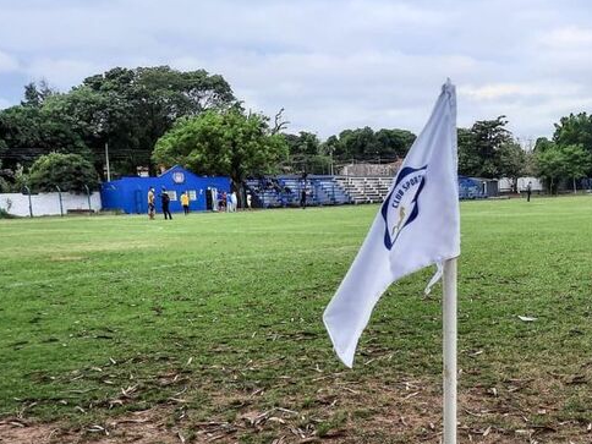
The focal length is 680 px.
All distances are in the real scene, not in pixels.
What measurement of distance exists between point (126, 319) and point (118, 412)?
312 centimetres

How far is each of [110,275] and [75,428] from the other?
723 cm

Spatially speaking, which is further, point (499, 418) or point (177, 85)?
point (177, 85)

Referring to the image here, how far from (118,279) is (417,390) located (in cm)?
716

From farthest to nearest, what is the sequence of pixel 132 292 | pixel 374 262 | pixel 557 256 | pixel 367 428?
pixel 557 256 > pixel 132 292 > pixel 367 428 > pixel 374 262

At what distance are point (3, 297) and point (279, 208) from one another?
43866 mm

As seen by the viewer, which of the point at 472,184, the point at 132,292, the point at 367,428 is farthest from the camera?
the point at 472,184

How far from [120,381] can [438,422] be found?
2.46m

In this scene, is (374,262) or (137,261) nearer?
(374,262)

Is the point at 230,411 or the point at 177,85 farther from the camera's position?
the point at 177,85

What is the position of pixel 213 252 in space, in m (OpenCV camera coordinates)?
(-1.80, 0.67, 14.83)

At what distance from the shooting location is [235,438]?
3.93 metres

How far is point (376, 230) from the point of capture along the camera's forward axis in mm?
2546

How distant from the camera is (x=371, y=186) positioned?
67.9 m

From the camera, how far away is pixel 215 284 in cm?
995

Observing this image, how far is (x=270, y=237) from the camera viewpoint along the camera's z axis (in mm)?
18718

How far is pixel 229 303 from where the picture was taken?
827 cm

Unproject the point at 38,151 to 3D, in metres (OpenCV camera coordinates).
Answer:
(-23.16, -6.38, 61.70)

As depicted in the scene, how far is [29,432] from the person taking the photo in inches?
164

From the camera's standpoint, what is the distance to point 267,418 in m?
4.21

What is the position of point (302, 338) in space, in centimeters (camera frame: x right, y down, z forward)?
(6, 110, 635)

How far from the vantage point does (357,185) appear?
66.9 metres

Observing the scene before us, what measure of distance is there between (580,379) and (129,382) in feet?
10.8
